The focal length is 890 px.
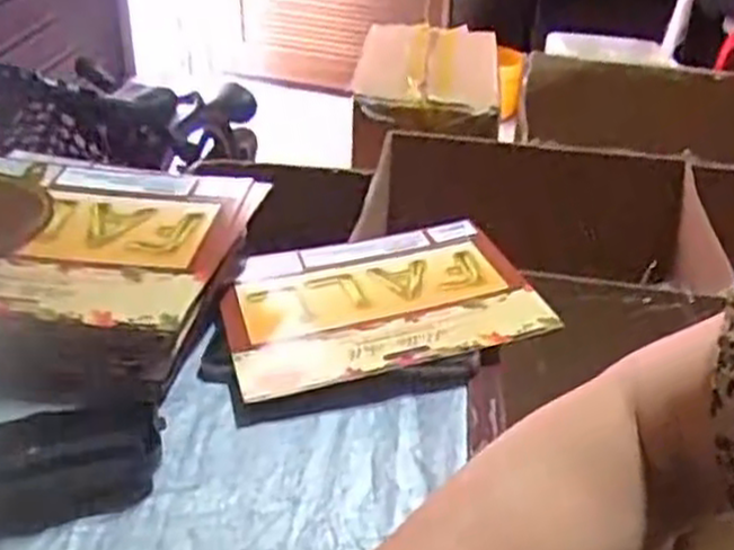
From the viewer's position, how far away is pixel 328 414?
50.1cm

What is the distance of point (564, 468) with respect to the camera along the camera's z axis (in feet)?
1.189

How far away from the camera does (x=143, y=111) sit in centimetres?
150.4

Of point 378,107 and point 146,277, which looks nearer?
point 146,277

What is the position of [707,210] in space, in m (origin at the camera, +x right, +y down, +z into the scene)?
(0.513, -0.098, 1.296)

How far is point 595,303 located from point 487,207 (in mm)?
550

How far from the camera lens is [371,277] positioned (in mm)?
603

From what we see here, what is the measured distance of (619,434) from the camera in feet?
1.214

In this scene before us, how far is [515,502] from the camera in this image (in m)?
0.350

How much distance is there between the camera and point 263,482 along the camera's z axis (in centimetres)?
45.9

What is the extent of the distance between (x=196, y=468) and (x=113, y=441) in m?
0.045

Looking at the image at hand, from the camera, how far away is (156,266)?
53.9cm

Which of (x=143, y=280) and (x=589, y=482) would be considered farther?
(x=143, y=280)

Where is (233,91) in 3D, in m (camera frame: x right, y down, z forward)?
(-0.300, -0.417, 2.062)

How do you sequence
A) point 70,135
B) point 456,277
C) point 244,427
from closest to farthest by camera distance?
point 244,427
point 456,277
point 70,135

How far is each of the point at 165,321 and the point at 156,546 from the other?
4.97 inches

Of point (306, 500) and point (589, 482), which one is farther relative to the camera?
point (306, 500)

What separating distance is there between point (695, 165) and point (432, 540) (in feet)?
3.571

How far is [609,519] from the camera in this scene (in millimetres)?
345

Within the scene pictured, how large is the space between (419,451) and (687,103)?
1.540 meters

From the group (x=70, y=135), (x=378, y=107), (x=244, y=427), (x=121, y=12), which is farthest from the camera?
(x=121, y=12)

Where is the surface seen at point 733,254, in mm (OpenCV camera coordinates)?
(564, -32, 1320)

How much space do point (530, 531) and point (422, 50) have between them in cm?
165.9
